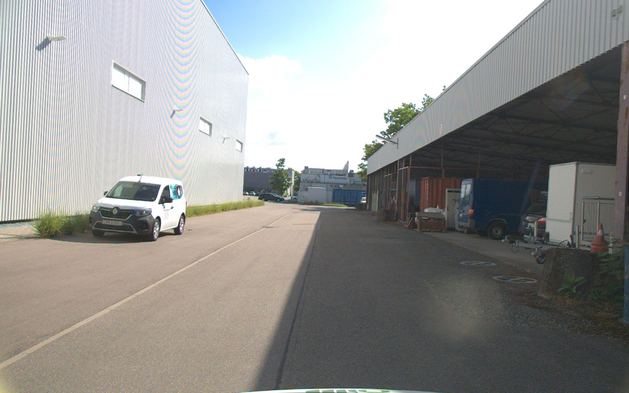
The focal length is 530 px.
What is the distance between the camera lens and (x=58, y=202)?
19.1 meters

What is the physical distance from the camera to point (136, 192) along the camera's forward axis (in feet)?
55.8

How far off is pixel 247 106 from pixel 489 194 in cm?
4430

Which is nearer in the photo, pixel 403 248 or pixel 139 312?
pixel 139 312

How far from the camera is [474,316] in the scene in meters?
6.96

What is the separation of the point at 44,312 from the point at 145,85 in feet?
74.6

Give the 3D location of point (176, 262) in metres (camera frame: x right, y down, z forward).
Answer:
(-3.19, 1.47, 11.81)

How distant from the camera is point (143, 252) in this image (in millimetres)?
12881

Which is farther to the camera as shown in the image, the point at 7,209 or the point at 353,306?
the point at 7,209

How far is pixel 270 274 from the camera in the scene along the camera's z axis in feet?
33.7

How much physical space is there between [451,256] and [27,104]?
1386 centimetres

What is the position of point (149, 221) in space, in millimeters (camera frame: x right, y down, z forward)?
(-4775, 758, 14842)

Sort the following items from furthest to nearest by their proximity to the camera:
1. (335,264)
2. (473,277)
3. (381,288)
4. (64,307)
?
(335,264) → (473,277) → (381,288) → (64,307)

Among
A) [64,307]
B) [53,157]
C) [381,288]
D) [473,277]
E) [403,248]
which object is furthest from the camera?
[53,157]

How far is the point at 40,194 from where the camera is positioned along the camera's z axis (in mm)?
17933

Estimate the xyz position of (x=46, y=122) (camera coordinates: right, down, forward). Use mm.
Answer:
(-9322, -2293, 18010)

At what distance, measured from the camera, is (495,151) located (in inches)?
1503

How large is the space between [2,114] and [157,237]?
5808mm

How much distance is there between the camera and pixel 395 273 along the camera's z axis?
1066 cm

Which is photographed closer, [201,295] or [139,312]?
[139,312]

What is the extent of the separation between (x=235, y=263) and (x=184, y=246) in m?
3.51

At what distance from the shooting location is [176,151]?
110 feet

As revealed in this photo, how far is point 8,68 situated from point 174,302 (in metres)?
12.0
